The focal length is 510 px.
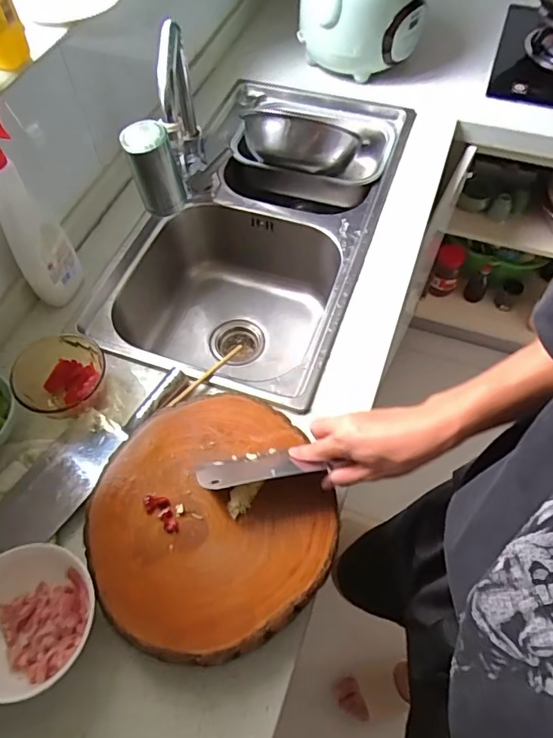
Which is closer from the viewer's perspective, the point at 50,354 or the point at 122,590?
the point at 122,590

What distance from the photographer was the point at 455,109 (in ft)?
3.999

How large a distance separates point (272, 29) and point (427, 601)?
50.45 inches

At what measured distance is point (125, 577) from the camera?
548 mm

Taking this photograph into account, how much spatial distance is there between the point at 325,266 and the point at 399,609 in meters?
0.605

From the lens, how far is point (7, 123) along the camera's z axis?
2.989ft

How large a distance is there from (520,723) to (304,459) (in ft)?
1.035

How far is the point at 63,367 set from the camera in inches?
28.51

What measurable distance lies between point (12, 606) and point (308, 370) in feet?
1.569

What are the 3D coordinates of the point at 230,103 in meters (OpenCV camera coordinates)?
(-0.100, -0.568, 1.099)

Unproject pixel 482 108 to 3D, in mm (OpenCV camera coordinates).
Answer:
(486, -616, 1231)

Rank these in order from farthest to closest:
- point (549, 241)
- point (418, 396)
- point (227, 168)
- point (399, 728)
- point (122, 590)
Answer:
point (418, 396), point (549, 241), point (399, 728), point (227, 168), point (122, 590)

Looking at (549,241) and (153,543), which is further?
(549,241)

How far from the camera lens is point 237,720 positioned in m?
0.521

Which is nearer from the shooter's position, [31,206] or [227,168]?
[31,206]

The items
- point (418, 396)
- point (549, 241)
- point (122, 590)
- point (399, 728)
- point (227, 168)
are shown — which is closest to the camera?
point (122, 590)

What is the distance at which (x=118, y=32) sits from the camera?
1087 mm

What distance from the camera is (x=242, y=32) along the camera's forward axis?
3.892 ft

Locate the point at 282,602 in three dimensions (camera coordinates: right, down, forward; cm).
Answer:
(0.6, 25.2, 54.3)

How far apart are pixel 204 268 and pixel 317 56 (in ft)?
1.702

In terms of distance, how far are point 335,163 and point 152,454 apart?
67.3 centimetres

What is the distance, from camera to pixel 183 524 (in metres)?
0.581

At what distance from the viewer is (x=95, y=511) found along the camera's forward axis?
591mm
